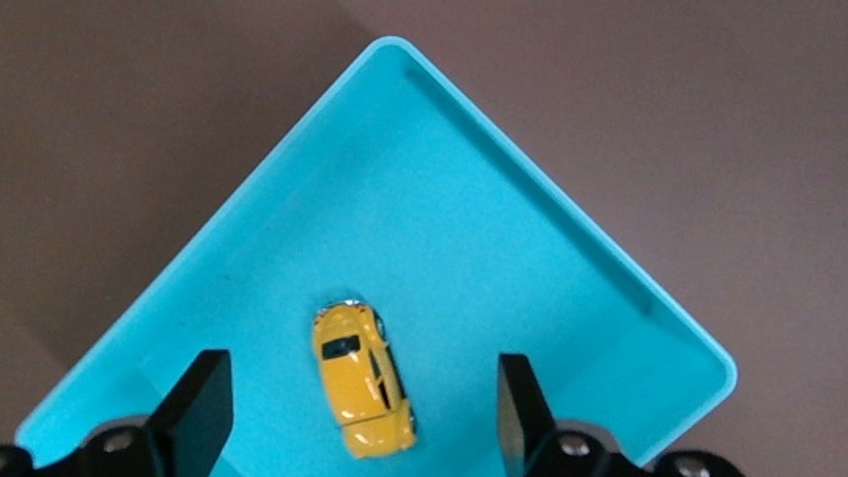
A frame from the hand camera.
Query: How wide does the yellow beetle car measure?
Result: approximately 4.6 centimetres
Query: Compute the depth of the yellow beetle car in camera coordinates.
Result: approximately 38.5 centimetres
